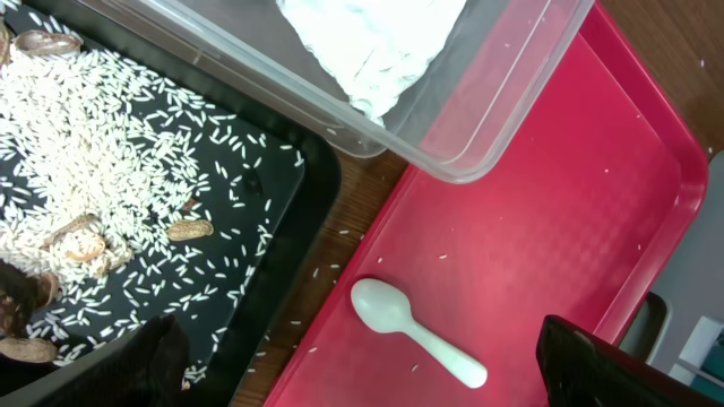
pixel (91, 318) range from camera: 0.20 meters
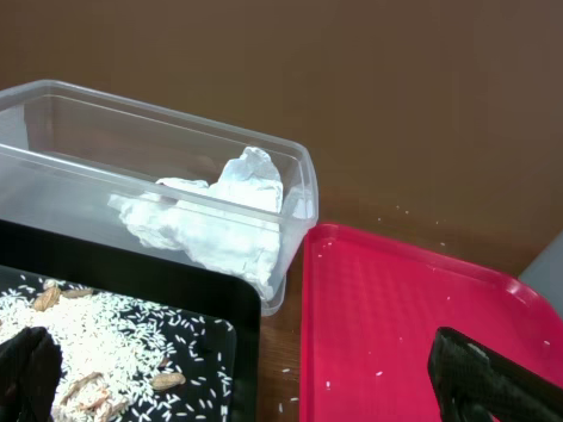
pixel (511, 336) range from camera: 0.43 meters
